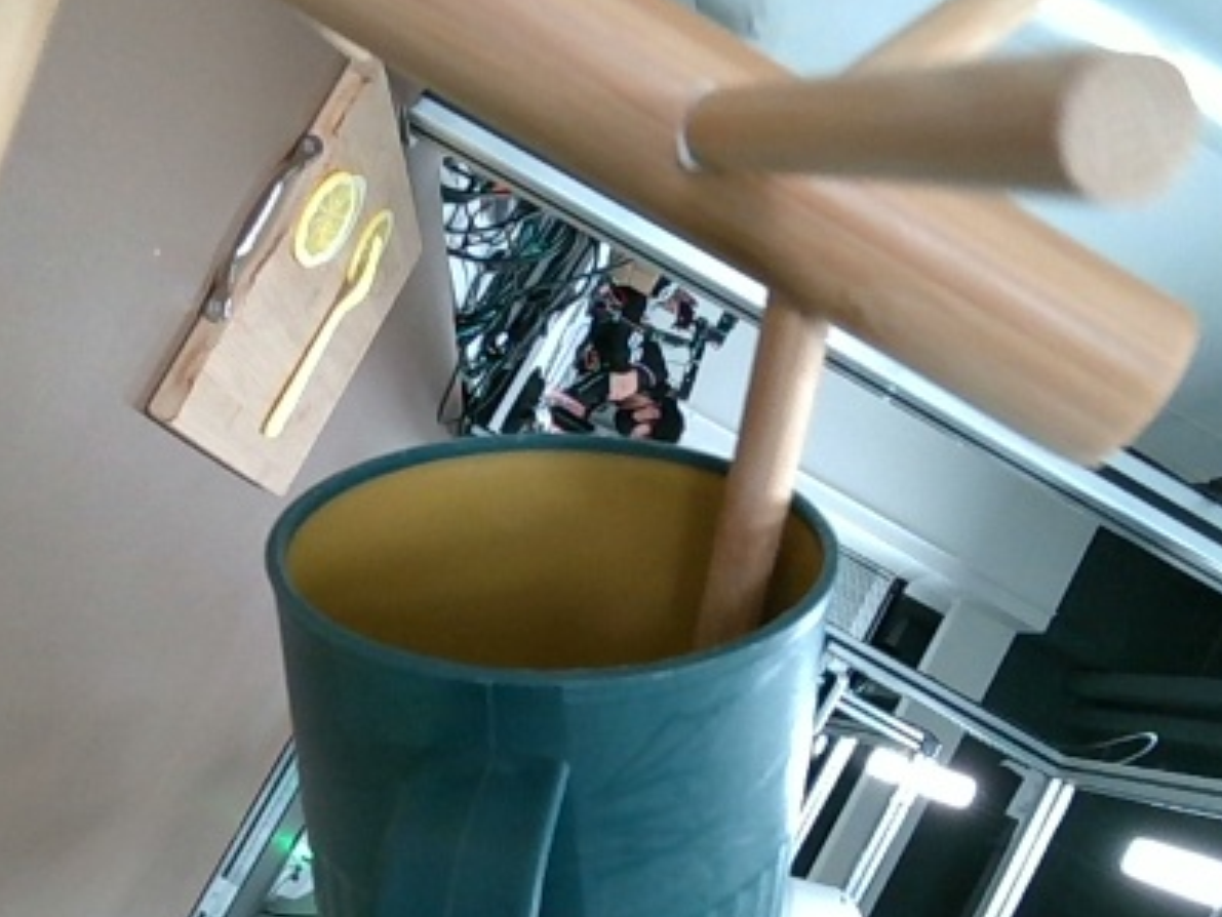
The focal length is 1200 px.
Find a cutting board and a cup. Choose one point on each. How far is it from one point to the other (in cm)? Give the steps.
Cutting board: at (226, 380), depth ≈ 69.8 cm
Cup: at (534, 773), depth ≈ 13.1 cm
Gap in the image plane ≈ 22.6 cm
Depth gap = 69.8 - 13.1 = 56.7 cm
Total distance = √(gap in the image plane² + depth gap²) = √(22.6² + 56.7²) = 61.0 cm
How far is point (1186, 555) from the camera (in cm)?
78.7
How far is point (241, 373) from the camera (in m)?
0.719
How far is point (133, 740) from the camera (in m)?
1.008
